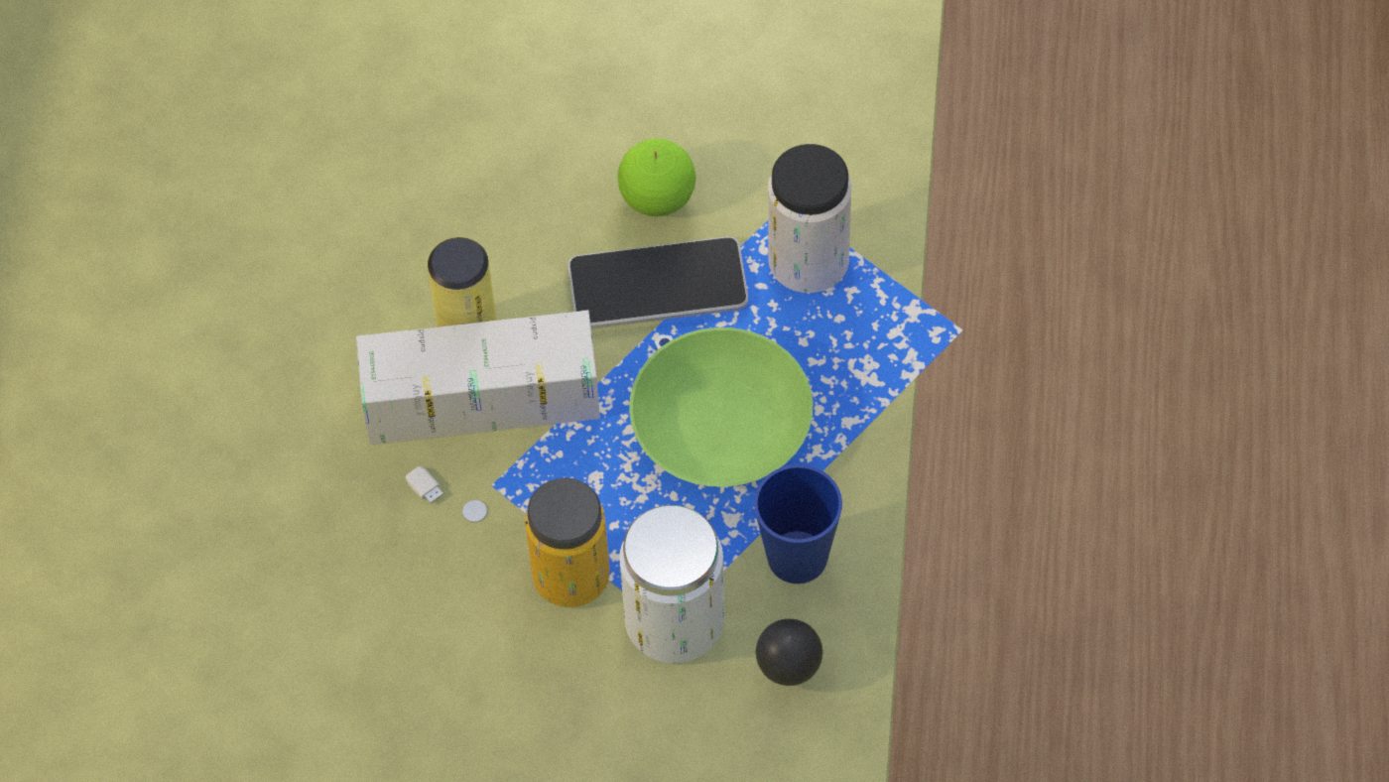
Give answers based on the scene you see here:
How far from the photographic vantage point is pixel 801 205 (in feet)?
10.02

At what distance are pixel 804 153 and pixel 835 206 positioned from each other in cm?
5.6

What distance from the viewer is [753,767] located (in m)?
2.94

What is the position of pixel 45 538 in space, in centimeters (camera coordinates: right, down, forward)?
(-56.6, 12.8, 306.6)

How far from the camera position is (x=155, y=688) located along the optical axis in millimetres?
2992

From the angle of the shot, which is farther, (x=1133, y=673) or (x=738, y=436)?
(x=1133, y=673)

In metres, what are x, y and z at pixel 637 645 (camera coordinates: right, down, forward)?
(-0.048, 0.216, 2.989)

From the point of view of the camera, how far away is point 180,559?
305.3cm

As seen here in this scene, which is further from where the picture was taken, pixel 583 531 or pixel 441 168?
pixel 441 168

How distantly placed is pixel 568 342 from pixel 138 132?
50.1 centimetres

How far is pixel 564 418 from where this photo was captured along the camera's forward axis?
3105mm

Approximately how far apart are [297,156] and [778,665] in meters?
0.70

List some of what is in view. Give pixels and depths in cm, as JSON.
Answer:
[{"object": "jar", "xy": [568, 543], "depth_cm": 291.9}, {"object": "plug", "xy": [424, 484], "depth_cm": 307.5}]

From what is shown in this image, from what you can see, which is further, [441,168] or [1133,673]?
[1133,673]

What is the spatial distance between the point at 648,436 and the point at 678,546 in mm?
210

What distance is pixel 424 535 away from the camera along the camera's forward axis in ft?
10.04

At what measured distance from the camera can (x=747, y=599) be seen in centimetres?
302.3

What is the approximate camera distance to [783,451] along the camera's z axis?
307.4 cm
